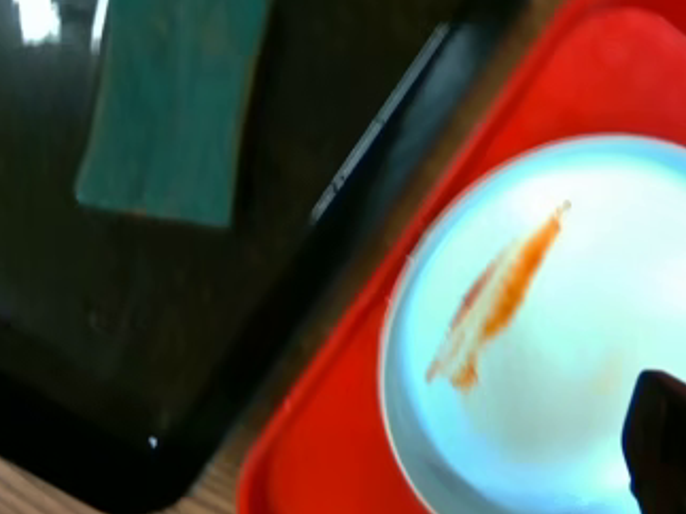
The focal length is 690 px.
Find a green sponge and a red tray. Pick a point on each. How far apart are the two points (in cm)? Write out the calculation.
Green sponge: pixel (181, 20), depth: about 23.8 cm
Red tray: pixel (653, 62), depth: about 28.6 cm
Gap across the image: about 18.9 cm
Depth gap = 28.6 - 23.8 = 4.8 cm
Straight-line distance = sqrt(gap across the image^2 + depth gap^2) = sqrt(18.9^2 + 4.8^2) = 19.5 cm
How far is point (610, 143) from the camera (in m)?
0.269
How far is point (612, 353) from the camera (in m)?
0.297
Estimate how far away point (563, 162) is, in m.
0.275
